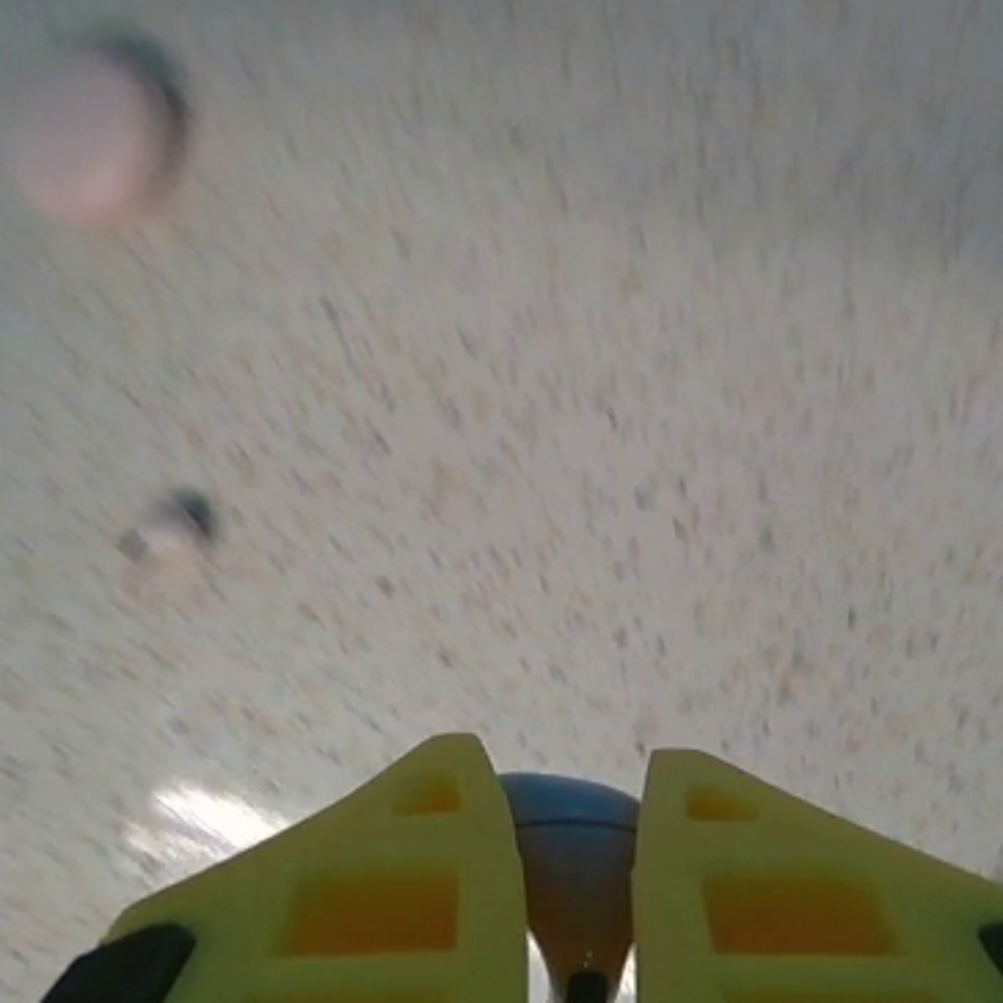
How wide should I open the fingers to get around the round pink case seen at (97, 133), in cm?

4.7 cm.

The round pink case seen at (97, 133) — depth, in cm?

28.6 cm.

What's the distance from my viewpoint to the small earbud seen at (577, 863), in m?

0.087 m.

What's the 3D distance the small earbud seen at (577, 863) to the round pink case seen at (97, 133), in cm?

26.0 cm.

